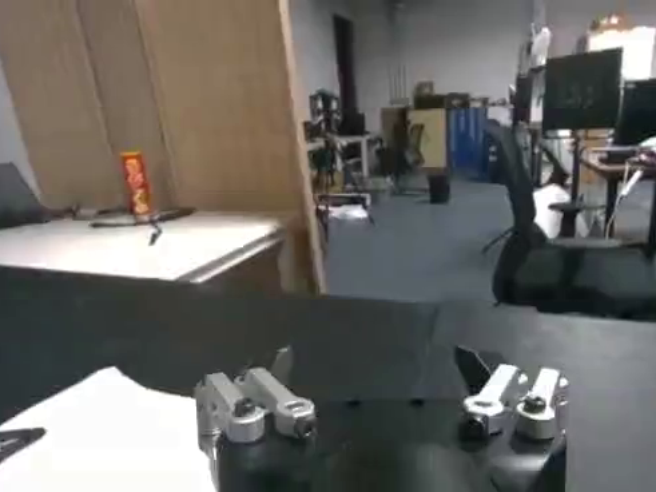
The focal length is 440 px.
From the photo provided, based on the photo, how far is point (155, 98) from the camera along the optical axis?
5.307 ft

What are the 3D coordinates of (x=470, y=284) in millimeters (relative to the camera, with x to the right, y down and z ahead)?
(942, 250, 2806)

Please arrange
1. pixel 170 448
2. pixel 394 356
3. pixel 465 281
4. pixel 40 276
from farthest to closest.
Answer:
pixel 465 281
pixel 40 276
pixel 394 356
pixel 170 448

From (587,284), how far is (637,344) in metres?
1.072

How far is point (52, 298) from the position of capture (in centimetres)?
77.9

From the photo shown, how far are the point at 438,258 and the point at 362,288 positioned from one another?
2.576ft

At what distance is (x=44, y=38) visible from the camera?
1803 mm

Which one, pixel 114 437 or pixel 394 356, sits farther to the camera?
pixel 394 356

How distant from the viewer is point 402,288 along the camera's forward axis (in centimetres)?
283.8

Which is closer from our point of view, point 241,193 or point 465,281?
point 241,193

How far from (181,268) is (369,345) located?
1.811ft

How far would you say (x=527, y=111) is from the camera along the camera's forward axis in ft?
9.702

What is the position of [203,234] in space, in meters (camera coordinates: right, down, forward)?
(-0.342, -0.031, 1.229)

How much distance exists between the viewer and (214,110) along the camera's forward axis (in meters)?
1.586

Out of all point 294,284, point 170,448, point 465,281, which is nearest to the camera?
point 170,448

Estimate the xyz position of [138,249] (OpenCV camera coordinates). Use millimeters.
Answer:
(-468, 9, 1105)

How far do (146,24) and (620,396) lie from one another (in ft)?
5.654

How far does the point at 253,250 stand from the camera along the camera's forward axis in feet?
3.776

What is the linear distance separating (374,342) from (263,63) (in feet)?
4.097

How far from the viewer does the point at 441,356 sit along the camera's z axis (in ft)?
1.571

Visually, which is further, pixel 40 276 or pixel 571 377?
pixel 40 276

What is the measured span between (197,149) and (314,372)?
53.30 inches

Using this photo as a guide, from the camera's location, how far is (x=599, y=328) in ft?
1.638
